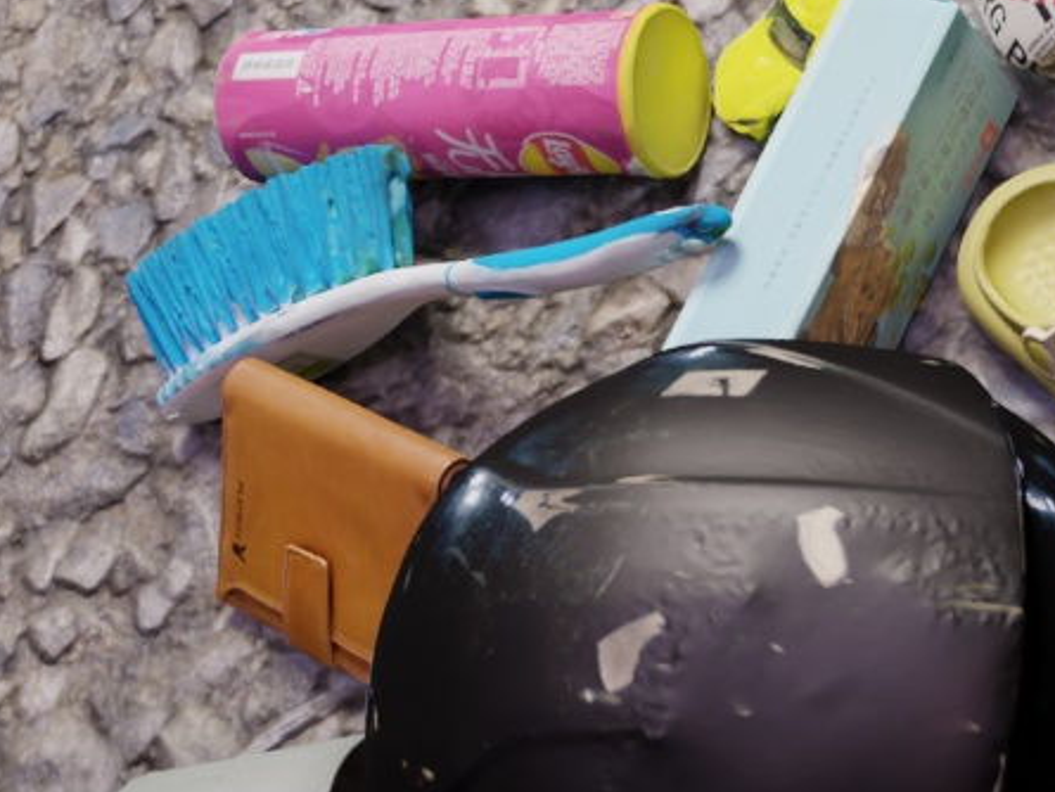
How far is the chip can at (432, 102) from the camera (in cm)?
93.0
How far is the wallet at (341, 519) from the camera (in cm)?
85.5
